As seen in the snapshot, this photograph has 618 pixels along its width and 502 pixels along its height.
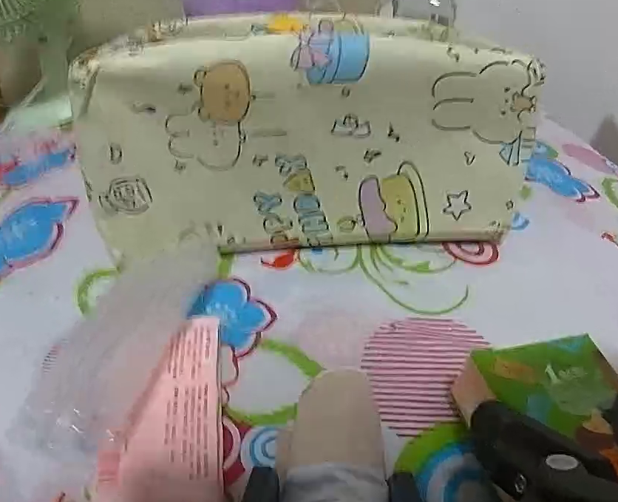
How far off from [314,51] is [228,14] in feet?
1.266

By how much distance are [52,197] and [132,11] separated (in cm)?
40.9

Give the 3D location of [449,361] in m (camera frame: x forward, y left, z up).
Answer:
(0.157, -0.051, -0.039)

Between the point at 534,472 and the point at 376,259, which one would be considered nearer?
the point at 534,472

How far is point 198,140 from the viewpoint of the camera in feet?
0.557

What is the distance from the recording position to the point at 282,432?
0.132 m

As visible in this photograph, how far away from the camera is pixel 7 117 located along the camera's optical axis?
469 millimetres

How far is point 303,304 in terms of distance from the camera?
182 millimetres

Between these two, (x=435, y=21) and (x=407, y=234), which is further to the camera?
(x=435, y=21)

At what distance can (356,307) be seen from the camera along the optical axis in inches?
7.11

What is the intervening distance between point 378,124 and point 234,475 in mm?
138

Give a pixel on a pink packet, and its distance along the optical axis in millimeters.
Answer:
(175,439), 120 millimeters

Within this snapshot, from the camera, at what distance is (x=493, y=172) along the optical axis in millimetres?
195

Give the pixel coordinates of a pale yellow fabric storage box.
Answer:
(308, 151)

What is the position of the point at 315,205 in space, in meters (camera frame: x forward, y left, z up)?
(0.195, -0.003, 0.019)

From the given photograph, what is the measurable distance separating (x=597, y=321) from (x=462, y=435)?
10.1cm

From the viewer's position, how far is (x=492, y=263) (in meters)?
0.210

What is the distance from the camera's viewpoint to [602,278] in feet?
0.675

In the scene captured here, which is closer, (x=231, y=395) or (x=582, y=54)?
(x=231, y=395)

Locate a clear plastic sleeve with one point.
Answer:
(116,350)
